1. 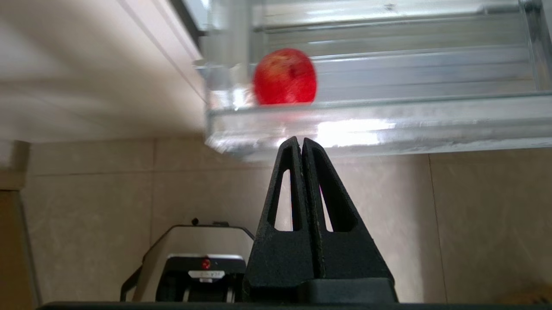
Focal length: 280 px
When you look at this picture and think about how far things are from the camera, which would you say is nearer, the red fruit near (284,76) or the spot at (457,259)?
The red fruit near (284,76)
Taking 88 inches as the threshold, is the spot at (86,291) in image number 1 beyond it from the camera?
Nope
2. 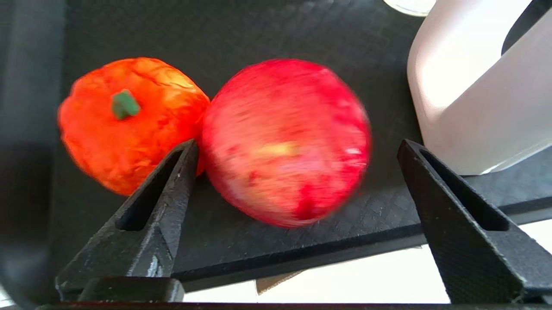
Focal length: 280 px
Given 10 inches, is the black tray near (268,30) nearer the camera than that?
Yep
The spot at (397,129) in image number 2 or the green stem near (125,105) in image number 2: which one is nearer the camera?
The green stem near (125,105) in image number 2
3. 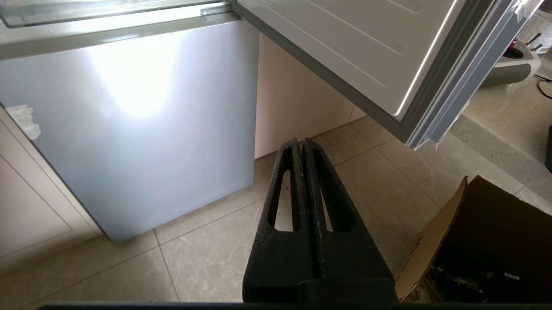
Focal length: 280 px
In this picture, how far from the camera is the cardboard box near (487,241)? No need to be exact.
40 inches
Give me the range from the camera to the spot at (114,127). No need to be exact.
29 inches
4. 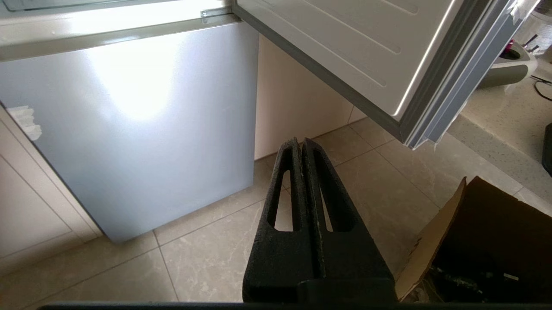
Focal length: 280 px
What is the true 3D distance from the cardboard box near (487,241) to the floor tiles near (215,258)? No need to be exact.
40 inches
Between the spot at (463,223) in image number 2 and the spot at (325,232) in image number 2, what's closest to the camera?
The spot at (463,223) in image number 2
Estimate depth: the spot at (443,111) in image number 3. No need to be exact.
16 inches
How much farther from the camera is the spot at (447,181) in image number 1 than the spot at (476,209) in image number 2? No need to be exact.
42 inches
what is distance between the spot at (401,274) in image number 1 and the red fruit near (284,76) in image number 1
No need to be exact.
43 inches
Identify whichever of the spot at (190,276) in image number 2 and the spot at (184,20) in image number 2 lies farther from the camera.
The spot at (184,20) in image number 2
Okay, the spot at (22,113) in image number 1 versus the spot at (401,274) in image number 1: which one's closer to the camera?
The spot at (22,113) in image number 1
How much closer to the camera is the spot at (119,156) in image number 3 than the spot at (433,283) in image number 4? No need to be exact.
13 inches
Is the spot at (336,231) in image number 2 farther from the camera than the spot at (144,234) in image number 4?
Nope
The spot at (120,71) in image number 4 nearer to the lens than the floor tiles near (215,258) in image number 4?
Yep
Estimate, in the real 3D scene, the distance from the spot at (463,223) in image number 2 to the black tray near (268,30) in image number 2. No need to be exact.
7 inches
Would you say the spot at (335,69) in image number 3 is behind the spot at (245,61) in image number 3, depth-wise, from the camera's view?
Nope
